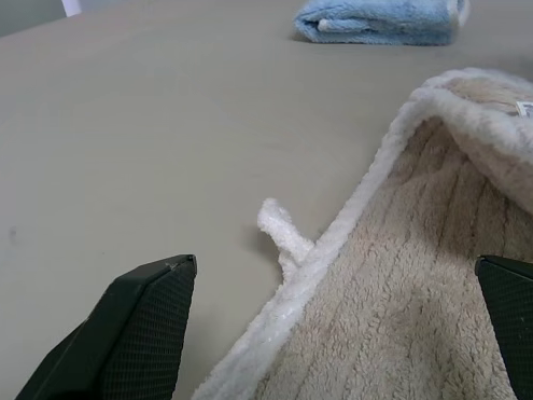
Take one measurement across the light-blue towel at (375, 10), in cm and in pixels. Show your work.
True size ≈ 17.1 cm
Endpoints: (299, 10), (468, 10)
Size in the image = 468 - 299 = 169 px
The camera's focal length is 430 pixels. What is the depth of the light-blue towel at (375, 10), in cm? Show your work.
Distance = focal length * true size / size in the image = 430 * 17.1 / 169 = 43.5 cm
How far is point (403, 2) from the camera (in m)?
0.41
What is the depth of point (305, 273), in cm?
15.9
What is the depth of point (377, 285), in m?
0.15
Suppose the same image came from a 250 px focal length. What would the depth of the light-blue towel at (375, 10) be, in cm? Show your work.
Distance = focal length * true size / size in the image = 250 * 17.1 / 169 = 25.3 cm
